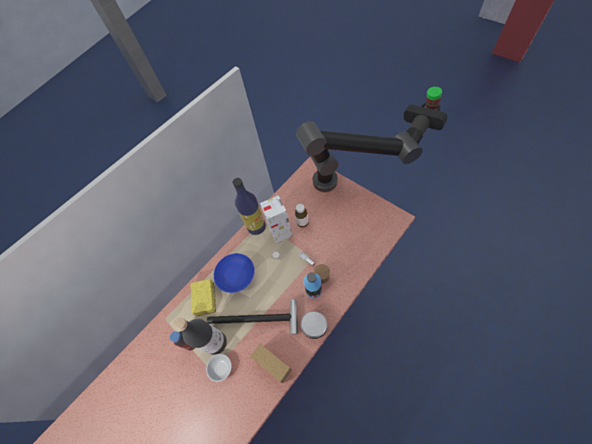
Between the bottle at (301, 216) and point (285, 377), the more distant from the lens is the bottle at (301, 216).
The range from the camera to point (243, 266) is 1.22 m.
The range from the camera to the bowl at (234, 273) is 1.21 m.
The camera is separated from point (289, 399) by 1.78 m.
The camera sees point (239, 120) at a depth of 1.48 m.
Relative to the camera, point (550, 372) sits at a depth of 1.73 m.
